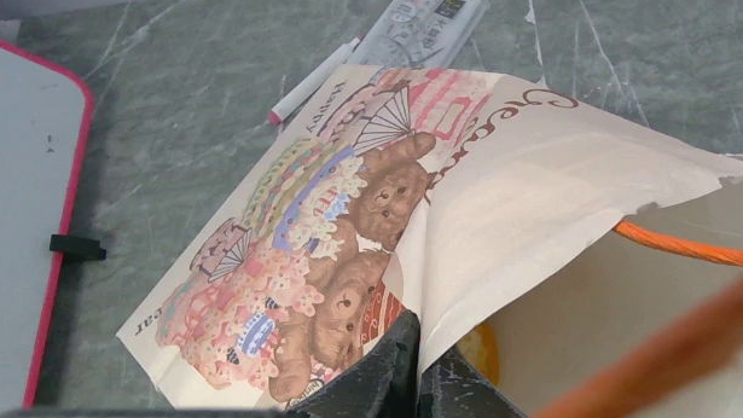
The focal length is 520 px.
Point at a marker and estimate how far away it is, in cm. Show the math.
Position in the image: (284, 106)
Endpoints: (270, 121), (361, 36)
Span in the image = sqrt((361 - 270)^2 + (121 - 36)^2) = 125 px
Physical span ≈ 11.0 cm
Depth = focal length * physical span / span in the image = 520 * 11.0 / 125 = 45.8 cm
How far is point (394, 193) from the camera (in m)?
0.19
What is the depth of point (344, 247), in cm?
20.0
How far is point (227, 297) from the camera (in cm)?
23.2
